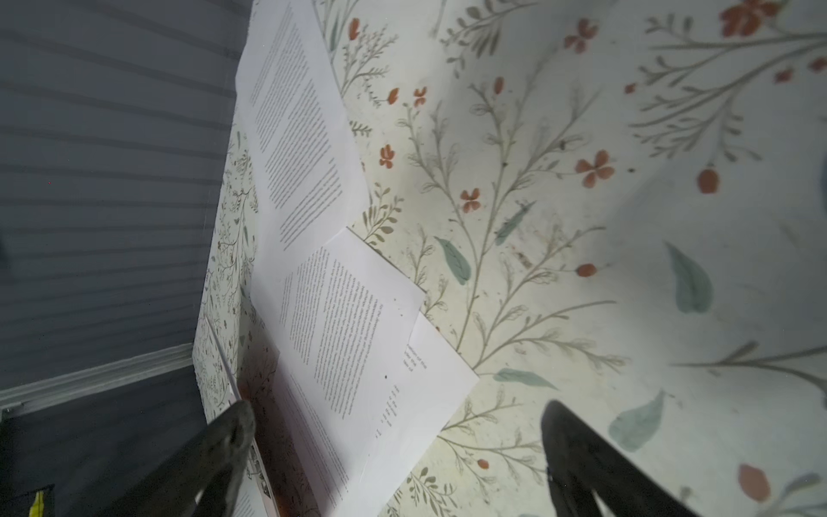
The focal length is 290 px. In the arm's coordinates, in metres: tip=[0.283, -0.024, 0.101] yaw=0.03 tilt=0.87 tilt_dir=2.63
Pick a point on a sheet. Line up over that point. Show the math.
Sheet: at (311, 187)
Where the gripper would land: (514, 341)
Offset right in the picture ≈ -0.213 m
Offset up in the picture ≈ 0.099 m
Picture right, in the arm's axes = (cos(yaw), sin(yaw)) = (cos(0.03), sin(0.03)) = (1.000, 0.030)
Picture up, in the arm's axes = (-sin(yaw), cos(yaw)) = (-0.030, 1.000)
Move = offset right * picture right + offset up * picture up = -0.213 * (1.000, 0.030) + 0.099 * (-0.030, 1.000) = (-0.216, 0.093) m
New position = tip + move = (0.283, -0.024) + (-0.216, 0.093) = (0.067, 0.069) m
Distance to move = sqrt((-0.216)^2 + 0.093^2) = 0.235 m
Lined up to begin with (within 0.02 m)? 0.235 >= 0.02, so no
